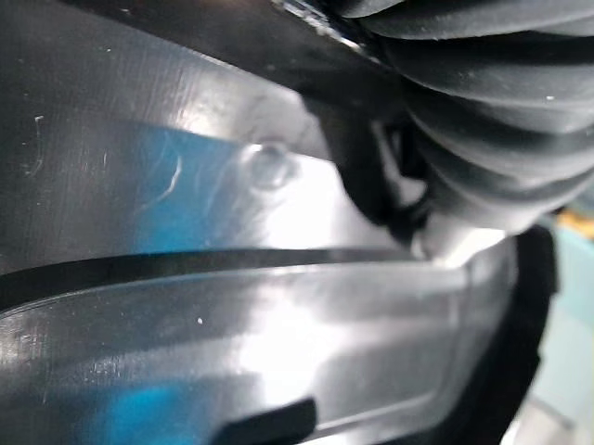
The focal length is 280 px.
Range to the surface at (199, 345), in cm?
I'd say 7.9cm.
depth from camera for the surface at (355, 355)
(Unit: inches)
4.2in or so.
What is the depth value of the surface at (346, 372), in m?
It's 0.104m away.
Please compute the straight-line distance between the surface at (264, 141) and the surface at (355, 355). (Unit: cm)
Just about 8.3cm.
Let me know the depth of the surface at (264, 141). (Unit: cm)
I'd say 8.0cm.
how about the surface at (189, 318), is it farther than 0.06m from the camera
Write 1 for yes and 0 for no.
1
